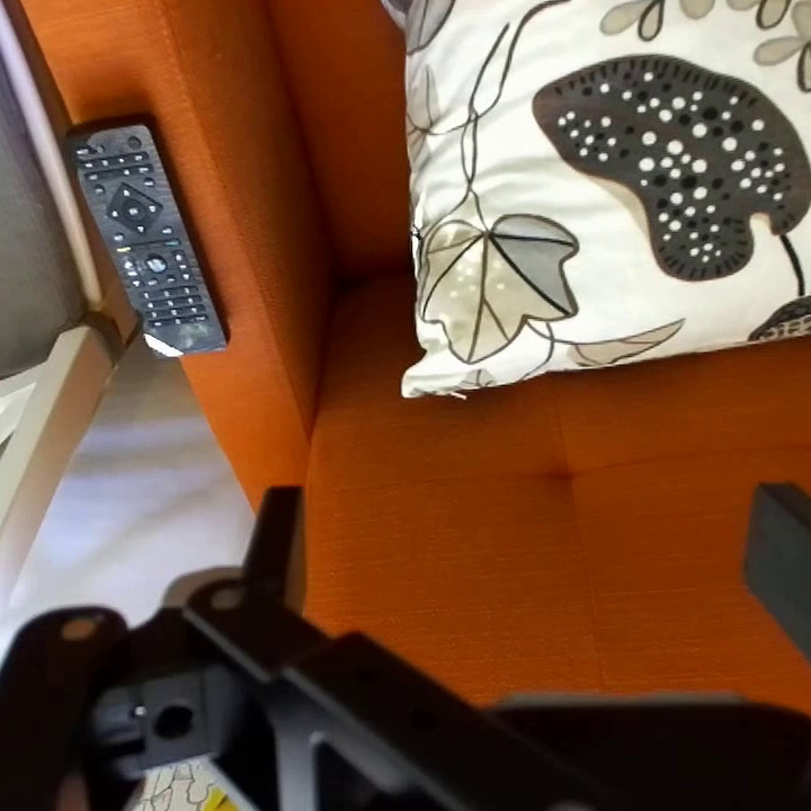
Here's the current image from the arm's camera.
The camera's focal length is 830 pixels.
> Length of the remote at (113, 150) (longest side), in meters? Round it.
0.16 m.
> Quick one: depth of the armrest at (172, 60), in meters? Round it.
Maybe 0.47 m.
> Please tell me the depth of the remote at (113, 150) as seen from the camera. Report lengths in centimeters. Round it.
It's roughly 47 cm from the lens.
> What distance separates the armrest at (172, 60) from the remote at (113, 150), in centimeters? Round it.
It's about 6 cm.
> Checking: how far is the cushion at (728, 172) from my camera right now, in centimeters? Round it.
Around 46 cm.
